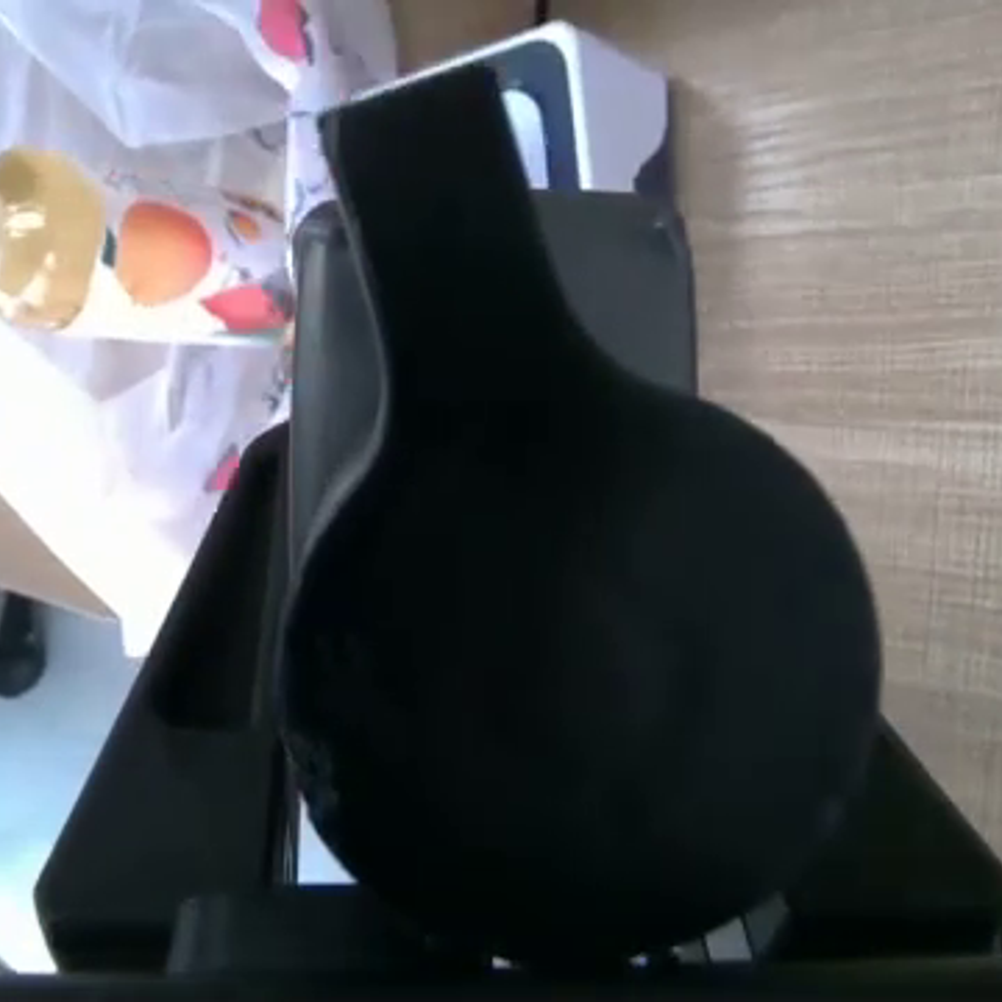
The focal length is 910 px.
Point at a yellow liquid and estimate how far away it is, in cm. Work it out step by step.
Position in the image: (43, 196)
Edge pixels: (36, 327), (46, 155)
Size in the image = √((46 − 36)² + (327 − 155)²) = 172 px
Physical size ≈ 6.3 cm
Distance = focal length × physical size / size in the image = 910 × 6.3 / 172 = 33.3 cm
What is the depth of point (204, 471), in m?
0.48
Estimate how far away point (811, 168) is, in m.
0.28
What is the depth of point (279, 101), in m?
0.41
